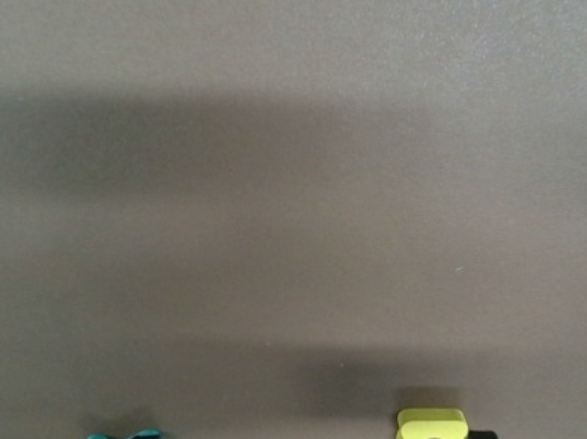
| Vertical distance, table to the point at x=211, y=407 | 0.000 m |
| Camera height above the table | 0.185 m |
